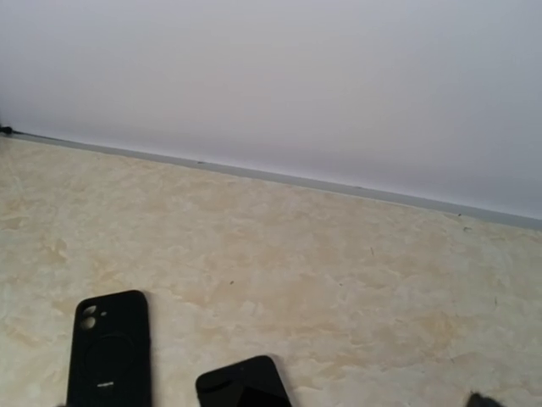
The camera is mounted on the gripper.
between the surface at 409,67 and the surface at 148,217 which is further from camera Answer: surface at 148,217
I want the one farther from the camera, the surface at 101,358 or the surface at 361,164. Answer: surface at 361,164
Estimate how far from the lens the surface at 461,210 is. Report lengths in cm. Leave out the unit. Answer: 50.8
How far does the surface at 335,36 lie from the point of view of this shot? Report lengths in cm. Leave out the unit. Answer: 46.8
